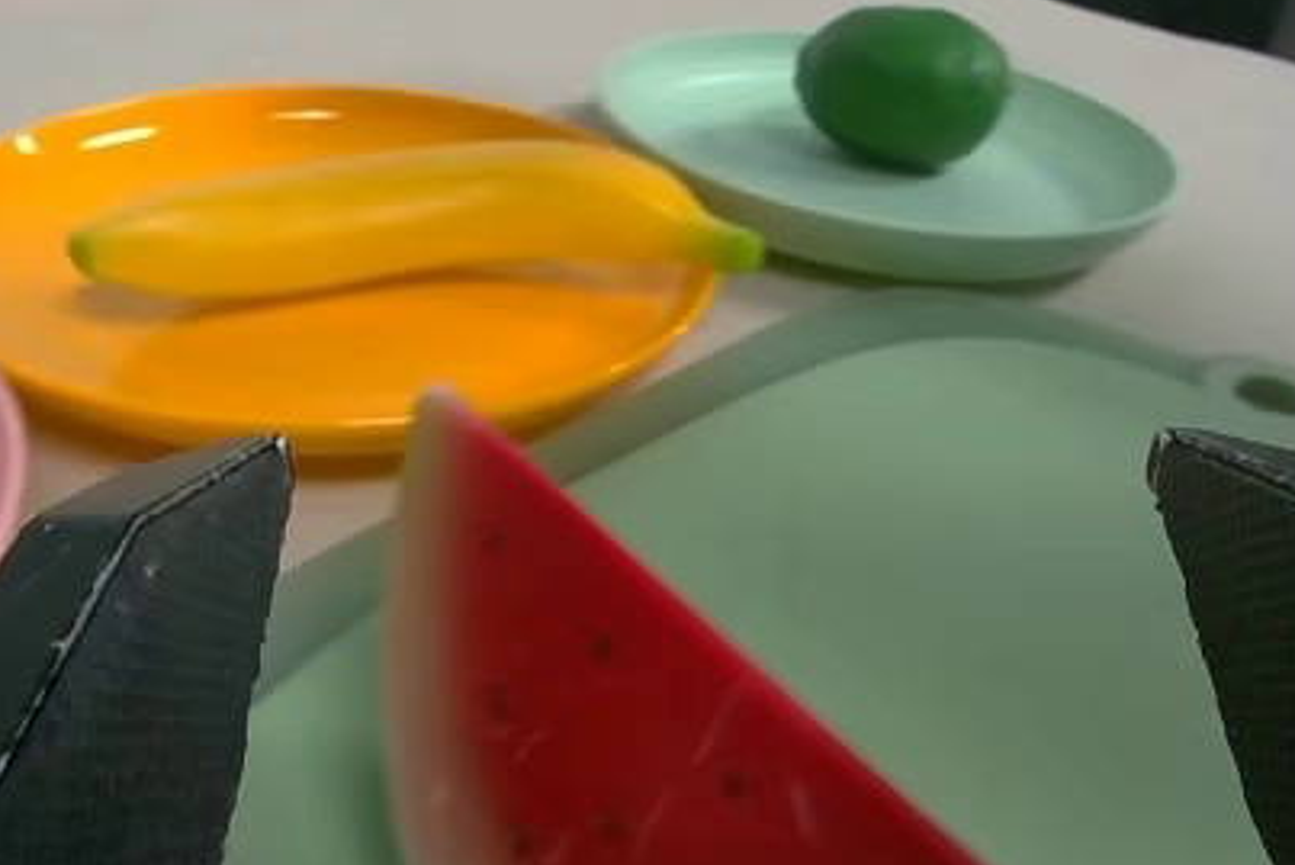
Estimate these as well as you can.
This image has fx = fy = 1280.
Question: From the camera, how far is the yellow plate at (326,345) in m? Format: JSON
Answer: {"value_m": 0.304}

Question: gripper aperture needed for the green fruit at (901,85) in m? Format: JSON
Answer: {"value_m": 0.071}

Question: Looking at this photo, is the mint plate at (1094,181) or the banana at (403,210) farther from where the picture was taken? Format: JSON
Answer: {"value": "mint plate"}

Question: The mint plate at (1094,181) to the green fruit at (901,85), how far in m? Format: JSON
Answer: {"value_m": 0.079}

